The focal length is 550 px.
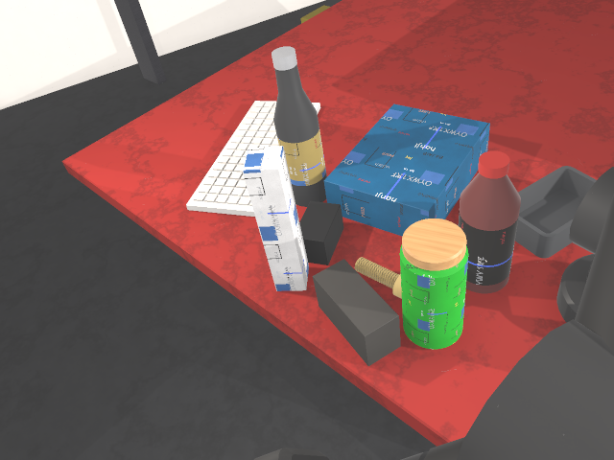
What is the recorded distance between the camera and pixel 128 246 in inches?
85.31

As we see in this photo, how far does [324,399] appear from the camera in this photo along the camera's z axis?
156.5 cm

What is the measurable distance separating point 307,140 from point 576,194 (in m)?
0.373

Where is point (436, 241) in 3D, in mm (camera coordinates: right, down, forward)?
(124, 12, 530)

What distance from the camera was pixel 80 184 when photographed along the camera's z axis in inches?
99.65

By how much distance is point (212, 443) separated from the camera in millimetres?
1519

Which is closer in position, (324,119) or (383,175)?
(383,175)

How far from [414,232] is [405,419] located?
20.0cm

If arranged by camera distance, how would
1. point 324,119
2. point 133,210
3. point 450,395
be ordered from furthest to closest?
point 324,119 → point 133,210 → point 450,395

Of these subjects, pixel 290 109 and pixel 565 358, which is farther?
pixel 290 109

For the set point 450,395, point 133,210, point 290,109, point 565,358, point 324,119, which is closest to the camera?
point 565,358

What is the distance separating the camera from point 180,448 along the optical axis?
1.522 m

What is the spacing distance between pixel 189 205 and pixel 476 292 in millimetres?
440

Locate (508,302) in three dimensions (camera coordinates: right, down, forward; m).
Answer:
(0.236, 0.085, 0.643)

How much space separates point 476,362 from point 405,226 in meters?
0.207

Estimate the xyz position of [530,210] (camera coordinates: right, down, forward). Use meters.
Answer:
(0.301, -0.027, 0.742)

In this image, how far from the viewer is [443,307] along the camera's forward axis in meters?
0.555

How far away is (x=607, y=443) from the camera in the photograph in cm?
18.6

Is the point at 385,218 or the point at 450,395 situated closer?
the point at 450,395

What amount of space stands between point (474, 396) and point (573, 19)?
896 mm

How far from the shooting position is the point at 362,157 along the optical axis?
30.95 inches

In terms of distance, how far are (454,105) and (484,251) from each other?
42.6 centimetres

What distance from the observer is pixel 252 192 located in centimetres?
59.3
